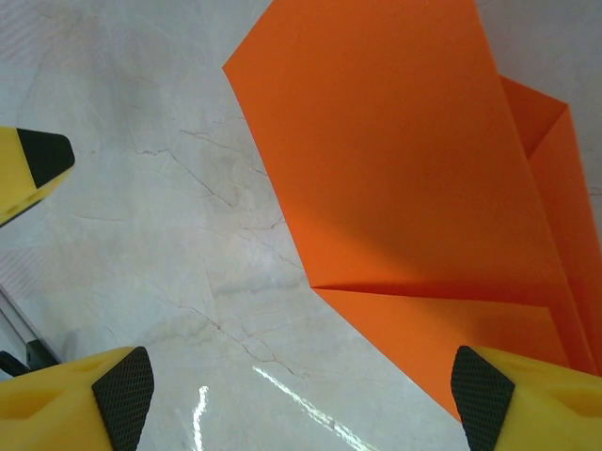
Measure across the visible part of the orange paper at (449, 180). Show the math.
Actual size ≈ 9.9 cm
Opposite edges: (295, 243), (572, 132)
Apparent size = √((572 − 295)² + (243 − 132)²) = 298 px
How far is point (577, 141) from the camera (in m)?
0.096
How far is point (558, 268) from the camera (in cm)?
9.1
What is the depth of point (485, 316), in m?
0.104
